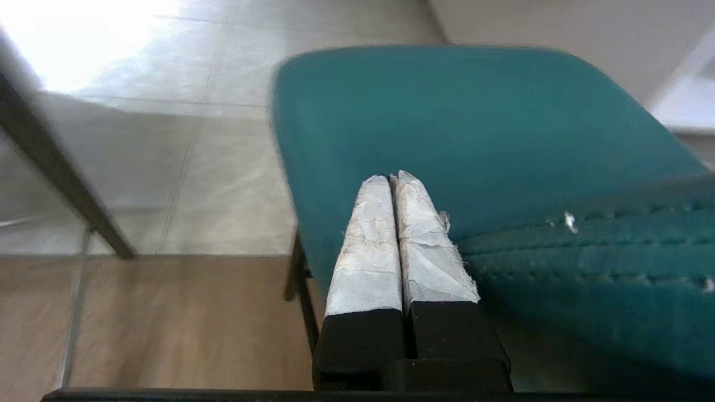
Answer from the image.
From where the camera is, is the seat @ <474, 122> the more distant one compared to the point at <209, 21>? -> No
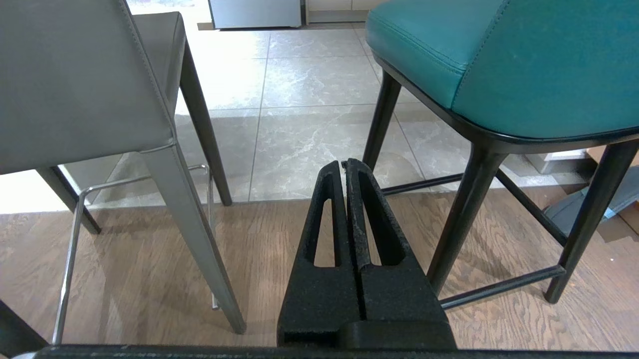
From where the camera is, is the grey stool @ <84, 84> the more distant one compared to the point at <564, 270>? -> No
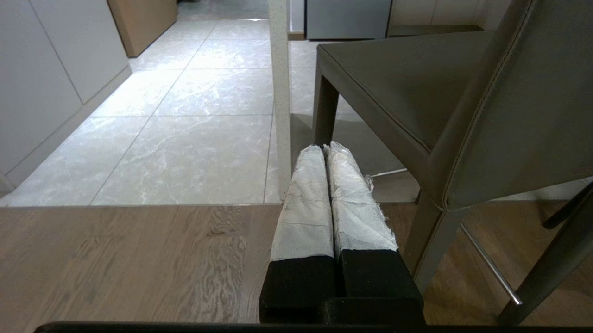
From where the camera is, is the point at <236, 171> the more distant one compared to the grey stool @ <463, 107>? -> Yes
